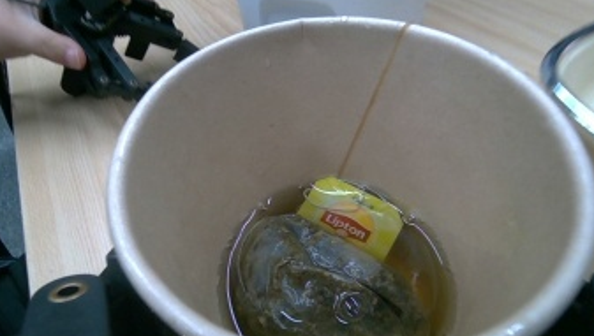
**Which is the closer of the two, the spot at <205, 176> or the spot at <64, 46>?**
The spot at <205, 176> is nearer.

**How far would I have to move to get from the spot at <64, 46> to the spot at <390, 90> in a straight line? I need it in cm.**
approx 27.9 centimeters

**If you measured straight from the spot at <205, 176> to the spot at <161, 71> with a ruler, what would you get? I need it in cm.**
32.9 centimeters

**What's the 3D distance the spot at <445, 127> to the spot at <334, 120>? I need it in cm.**
Around 4.2 centimeters, point to point.

**what is distance of the spot at <161, 71> to the camera
I need it in cm.**
Looks like 39.8 centimeters.

